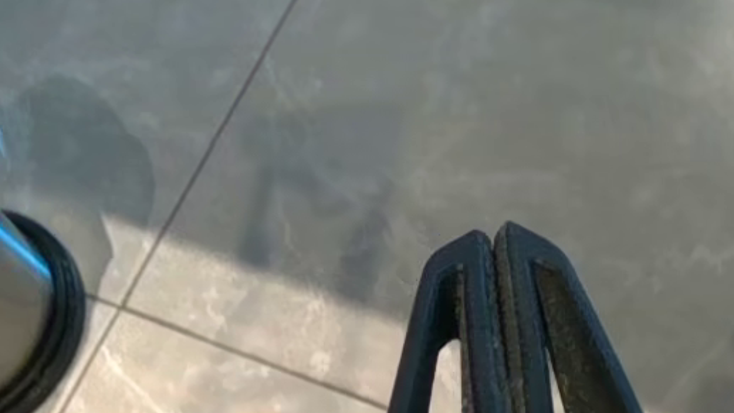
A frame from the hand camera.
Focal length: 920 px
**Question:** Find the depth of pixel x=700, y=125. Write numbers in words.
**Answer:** Eighty centimetres

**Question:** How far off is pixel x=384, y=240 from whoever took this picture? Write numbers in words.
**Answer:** Seventy-nine centimetres

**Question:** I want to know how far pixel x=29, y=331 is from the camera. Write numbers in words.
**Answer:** Seventy-six centimetres

